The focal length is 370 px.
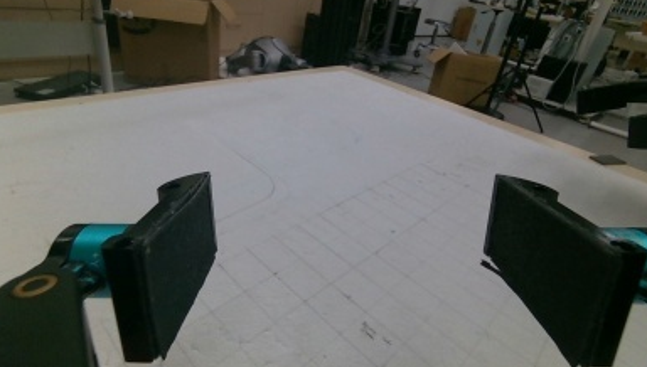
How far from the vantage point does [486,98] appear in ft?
8.874

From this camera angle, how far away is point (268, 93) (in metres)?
0.455

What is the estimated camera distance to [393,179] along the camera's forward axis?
0.311 meters

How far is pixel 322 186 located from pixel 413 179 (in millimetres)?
85

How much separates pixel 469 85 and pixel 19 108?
280.3 cm

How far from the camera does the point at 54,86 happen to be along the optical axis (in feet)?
6.116

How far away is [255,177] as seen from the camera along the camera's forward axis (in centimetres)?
28.0

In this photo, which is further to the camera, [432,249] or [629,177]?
[629,177]

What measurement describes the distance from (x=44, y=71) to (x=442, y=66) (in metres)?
2.528

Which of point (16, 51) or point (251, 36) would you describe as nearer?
point (16, 51)

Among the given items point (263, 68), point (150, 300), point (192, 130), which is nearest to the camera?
point (150, 300)

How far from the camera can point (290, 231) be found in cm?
23.1

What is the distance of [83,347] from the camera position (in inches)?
1.87

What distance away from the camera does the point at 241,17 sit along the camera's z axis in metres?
2.741

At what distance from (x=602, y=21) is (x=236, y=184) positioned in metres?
3.498

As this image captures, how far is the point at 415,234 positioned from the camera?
0.814 feet

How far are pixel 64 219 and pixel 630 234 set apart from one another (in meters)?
0.252

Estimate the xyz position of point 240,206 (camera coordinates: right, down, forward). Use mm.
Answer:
(-56, 15, 246)

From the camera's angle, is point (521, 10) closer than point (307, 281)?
No

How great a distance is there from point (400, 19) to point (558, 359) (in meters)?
4.043

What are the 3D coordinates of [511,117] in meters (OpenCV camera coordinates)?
(1.334, -0.474, 2.611)

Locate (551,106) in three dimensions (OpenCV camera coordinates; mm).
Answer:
(1805, -607, 2905)

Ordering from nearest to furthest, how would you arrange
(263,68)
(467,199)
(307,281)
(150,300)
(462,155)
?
1. (150,300)
2. (307,281)
3. (467,199)
4. (462,155)
5. (263,68)
